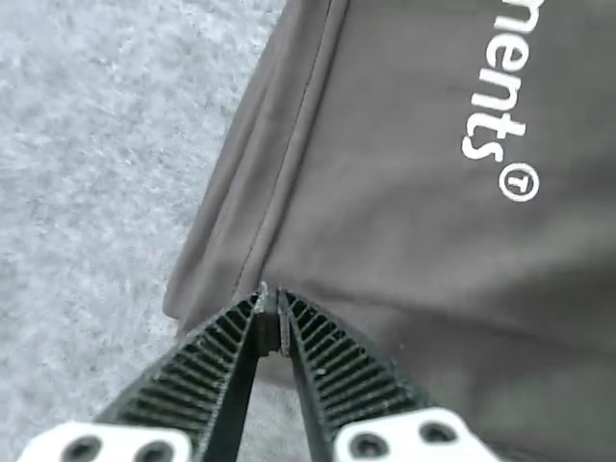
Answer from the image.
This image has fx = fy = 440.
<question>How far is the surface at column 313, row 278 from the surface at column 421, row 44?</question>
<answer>3.6 in.</answer>
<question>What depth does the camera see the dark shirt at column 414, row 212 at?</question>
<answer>6.0 in.</answer>
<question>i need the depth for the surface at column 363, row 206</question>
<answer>6.1 in.</answer>
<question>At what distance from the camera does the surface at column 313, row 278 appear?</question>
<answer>6.1 in.</answer>
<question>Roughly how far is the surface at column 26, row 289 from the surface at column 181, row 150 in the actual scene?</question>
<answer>3.1 in.</answer>
